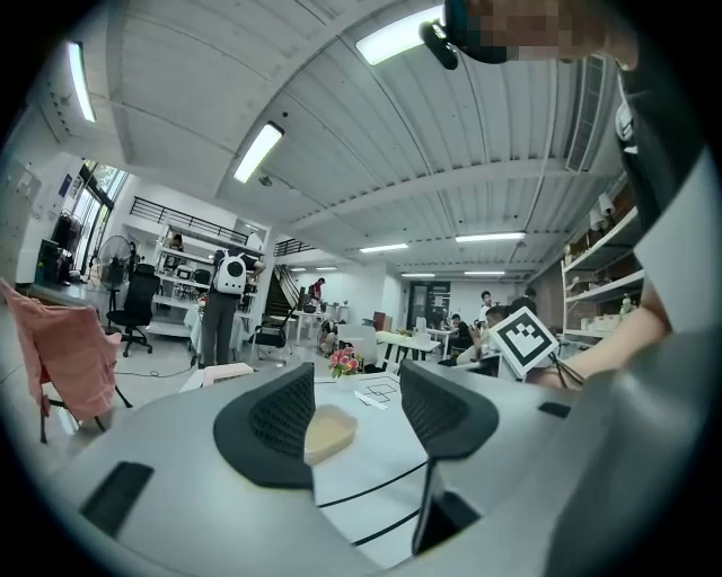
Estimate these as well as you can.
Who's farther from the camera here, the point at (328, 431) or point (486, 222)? point (486, 222)
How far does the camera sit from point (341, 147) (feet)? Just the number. 5.5
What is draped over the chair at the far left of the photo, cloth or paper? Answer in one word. Cloth
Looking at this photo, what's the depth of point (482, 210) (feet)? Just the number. 7.7
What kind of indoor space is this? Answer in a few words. A workshop or shared office
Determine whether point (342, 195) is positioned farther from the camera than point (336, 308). no
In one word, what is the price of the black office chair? Unknown
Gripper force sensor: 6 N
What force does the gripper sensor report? 6 N
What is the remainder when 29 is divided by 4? The remainder is 1.
